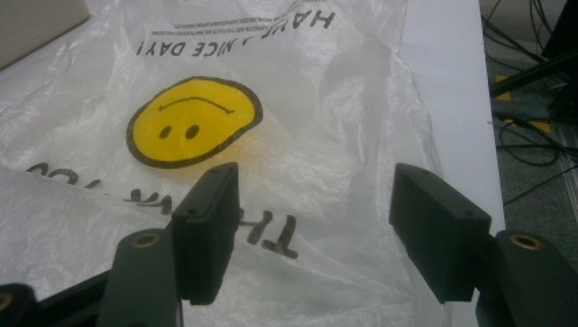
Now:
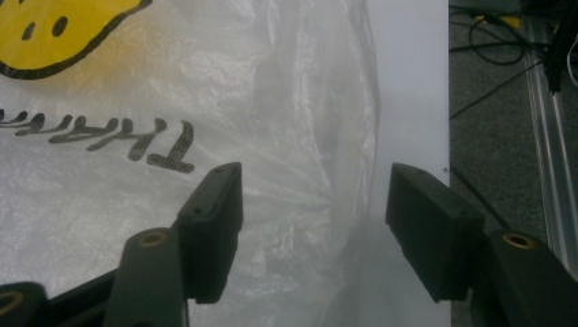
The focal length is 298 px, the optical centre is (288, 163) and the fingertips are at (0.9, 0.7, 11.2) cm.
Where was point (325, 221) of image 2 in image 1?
[407, 313]
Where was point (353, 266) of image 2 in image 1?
out of view
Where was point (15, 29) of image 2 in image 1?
[154, 129]
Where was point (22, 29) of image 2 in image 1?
[160, 130]
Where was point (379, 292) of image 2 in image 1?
out of view
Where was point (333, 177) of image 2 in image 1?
[412, 275]
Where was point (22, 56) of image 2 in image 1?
[158, 150]
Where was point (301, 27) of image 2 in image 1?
[381, 149]
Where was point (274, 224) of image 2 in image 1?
[362, 310]
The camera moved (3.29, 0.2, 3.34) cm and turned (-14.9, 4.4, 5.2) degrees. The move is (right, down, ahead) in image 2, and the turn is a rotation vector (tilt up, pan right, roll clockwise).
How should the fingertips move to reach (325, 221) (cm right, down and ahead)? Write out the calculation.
Same point in image 1: (407, 313)
Lens distortion: small
Corrected for the turn = (407, 313) rotated by (14.9, -4.4, -5.2) degrees = (381, 214)
Disparity in x = 381 - 325 = 56 px
Pixels from centre = 381 - 288 = 93 px
Depth = (focal length * move right - pixels from centre * move ahead) / disparity = (298 * 3.29 - 93 * 3.34) / 56 = (980.42 - 310.62) / 56 = 669.8 / 56 = 12.0 cm
Right of the camera = (x - centre x) * depth / focal length = (325 - 288) * 12.0 / 298 = 1.5 cm
Down from the camera = (y - centre y) * depth / focal length = (221 - 163) * 12.0 / 298 = 2.3 cm
From the fingertips = (right, down, depth) - fingertips = (1.5, 2.3, 12.0) - (0.9, 0.7, 11.2) = (0.6, 1.6, 0.8) cm
Would closing now pinch that exact spot? maybe
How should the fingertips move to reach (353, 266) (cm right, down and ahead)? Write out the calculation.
Same point in image 1: out of view, so can't triangulate
Depth ≈ 12.3 cm
Right of the camera = (x - centre x) * depth / focal length = (353 - 288) * 12.3 / 298 = 2.7 cm
Down from the camera = (y - centre y) * depth / focal length = (266 - 163) * 12.3 / 298 = 4.3 cm
From the fingertips = (right, down, depth) - fingertips = (2.7, 4.3, 12.3) - (0.9, 0.7, 11.2) = (1.8, 3.6, 1.1) cm
Would closing now pinch that exact spot? no
